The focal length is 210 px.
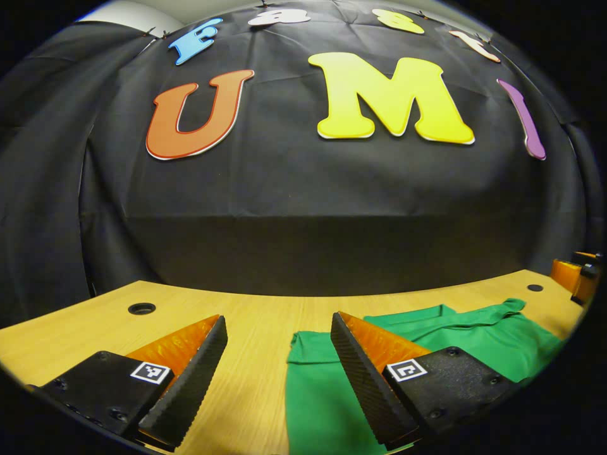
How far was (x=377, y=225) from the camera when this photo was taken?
335mm

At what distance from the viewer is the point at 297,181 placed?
0.332 m

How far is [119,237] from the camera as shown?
350 millimetres

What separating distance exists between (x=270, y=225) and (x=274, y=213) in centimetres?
2.3

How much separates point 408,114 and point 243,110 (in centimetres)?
34.7

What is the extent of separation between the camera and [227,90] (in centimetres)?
33.1

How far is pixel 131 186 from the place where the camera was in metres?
0.333

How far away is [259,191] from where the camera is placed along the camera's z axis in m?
0.332

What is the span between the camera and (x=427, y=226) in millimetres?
334

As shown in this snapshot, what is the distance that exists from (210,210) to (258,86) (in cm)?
32.6

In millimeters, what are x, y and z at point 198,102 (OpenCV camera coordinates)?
(-233, -333, 334)

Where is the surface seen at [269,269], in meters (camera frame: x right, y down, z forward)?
(-0.059, 0.084, 0.346)

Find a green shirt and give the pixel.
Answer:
(451,340)

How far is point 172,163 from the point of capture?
334mm

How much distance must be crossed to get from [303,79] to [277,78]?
57 millimetres
